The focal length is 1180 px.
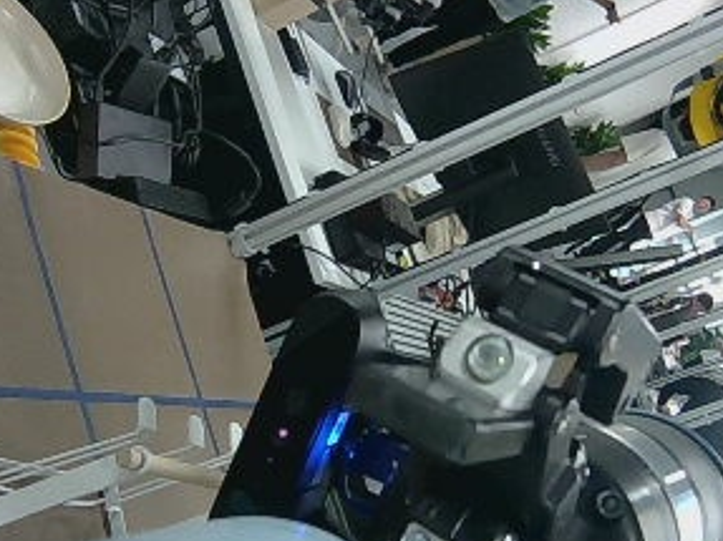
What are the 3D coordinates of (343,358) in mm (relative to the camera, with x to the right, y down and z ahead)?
(-5, 24, 324)

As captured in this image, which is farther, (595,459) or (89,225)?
(89,225)

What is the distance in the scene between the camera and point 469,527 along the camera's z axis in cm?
26.0

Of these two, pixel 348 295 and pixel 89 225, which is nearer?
pixel 348 295

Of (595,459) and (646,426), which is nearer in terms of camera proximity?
(595,459)

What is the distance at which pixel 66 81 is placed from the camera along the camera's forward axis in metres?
1.263

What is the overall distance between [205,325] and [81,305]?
234 mm

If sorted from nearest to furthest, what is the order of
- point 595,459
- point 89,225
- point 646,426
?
point 595,459
point 646,426
point 89,225

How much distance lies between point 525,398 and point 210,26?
5.489 ft

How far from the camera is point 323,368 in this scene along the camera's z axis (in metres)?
0.330

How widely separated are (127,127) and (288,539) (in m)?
1.189

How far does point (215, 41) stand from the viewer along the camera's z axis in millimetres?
1840

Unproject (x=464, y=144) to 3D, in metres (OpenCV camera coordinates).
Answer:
(0.117, -0.142, 1.351)

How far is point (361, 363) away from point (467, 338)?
0.056 meters

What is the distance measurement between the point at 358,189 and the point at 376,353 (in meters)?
1.074

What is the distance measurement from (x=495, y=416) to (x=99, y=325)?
0.872 m

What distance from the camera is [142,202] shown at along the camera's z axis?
1390 millimetres

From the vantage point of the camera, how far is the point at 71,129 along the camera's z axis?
4.428ft

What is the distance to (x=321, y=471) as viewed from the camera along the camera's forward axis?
1.075 feet

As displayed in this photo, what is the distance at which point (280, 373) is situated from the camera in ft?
1.119

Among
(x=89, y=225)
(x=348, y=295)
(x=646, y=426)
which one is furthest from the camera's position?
(x=89, y=225)

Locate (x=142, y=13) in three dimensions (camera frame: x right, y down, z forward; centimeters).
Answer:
(-25.9, -30.2, 141.3)

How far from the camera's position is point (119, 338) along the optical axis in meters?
1.115
